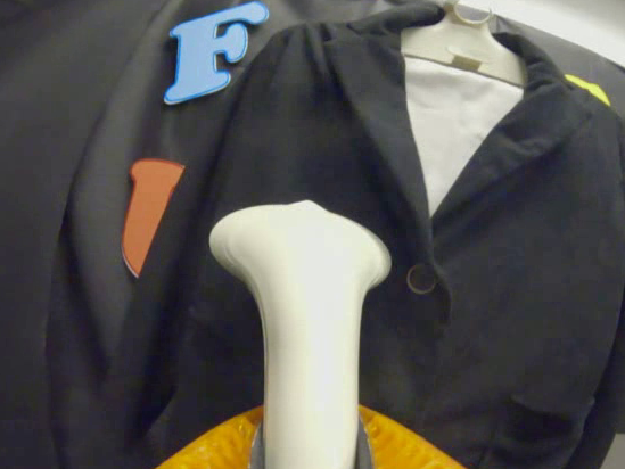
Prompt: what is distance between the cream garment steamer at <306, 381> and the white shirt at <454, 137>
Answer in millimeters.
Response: 252 mm

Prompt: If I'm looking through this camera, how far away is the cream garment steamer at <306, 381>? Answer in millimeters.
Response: 113 mm

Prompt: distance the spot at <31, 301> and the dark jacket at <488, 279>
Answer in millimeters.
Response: 819 mm

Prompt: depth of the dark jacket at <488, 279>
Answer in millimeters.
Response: 233 mm

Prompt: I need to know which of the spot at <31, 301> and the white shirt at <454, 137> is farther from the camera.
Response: the spot at <31, 301>

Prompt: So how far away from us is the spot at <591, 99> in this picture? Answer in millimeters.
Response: 277 mm

